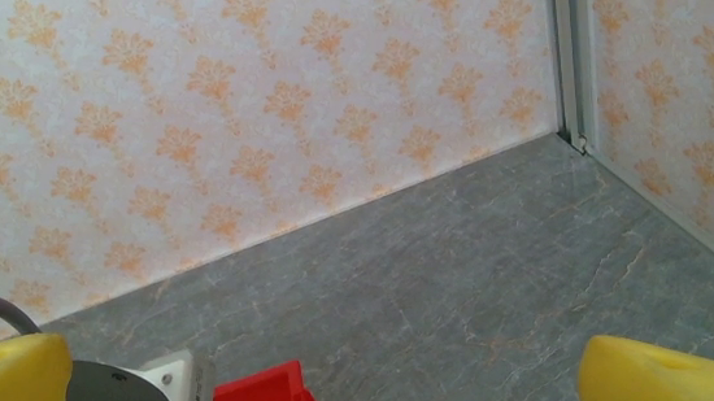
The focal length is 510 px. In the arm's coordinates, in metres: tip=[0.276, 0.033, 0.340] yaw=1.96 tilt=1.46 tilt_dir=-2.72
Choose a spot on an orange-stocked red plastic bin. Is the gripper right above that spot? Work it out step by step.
Orange-stocked red plastic bin: pixel (274, 393)
Going straight down, the gripper lands: below the picture
Gap right in the picture ≈ -0.138 m
Gap up in the picture ≈ 0.187 m
Picture right, in the arm's axes = (cos(yaw), sin(yaw)) = (cos(1.96), sin(1.96)) = (-0.379, 0.925)
Picture up, in the arm's axes = (-sin(yaw), cos(yaw)) = (-0.925, -0.379)
Move = gap right × picture right + gap up × picture up = -0.138 × (-0.379, 0.925) + 0.187 × (-0.925, -0.379) = (-0.121, -0.199) m
Target = tip + move = (0.276, 0.033) + (-0.121, -0.199) = (0.155, -0.166) m
Distance to move = √((-0.121)² + (-0.199)²) = 0.233 m
Lined up (within 0.02 m)? 0.233 ≥ 0.02, so no
